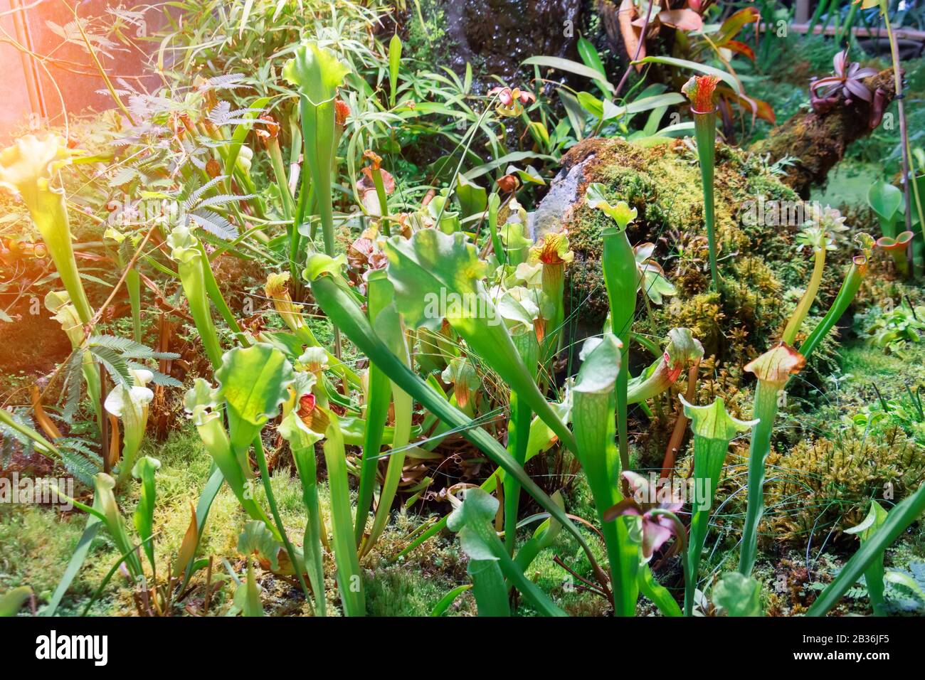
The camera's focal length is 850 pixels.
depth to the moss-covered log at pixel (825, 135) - 6.4 ft.
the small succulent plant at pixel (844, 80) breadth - 0.5 ft.
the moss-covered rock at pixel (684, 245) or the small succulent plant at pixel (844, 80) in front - The moss-covered rock.
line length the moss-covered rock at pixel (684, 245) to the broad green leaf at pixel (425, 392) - 2.6 ft.
